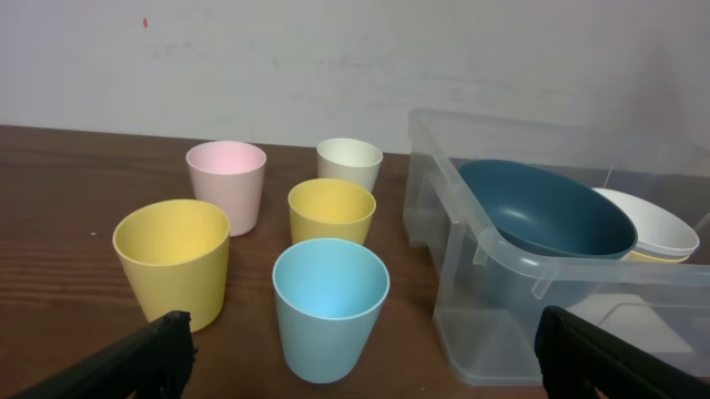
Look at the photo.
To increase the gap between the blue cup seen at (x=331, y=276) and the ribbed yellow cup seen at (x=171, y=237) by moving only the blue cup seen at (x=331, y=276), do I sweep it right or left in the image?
right
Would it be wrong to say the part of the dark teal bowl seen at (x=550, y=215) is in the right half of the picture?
no
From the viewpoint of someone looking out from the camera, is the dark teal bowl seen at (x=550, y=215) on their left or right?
right
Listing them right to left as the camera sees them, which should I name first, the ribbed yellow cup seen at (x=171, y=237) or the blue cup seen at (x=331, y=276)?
the blue cup
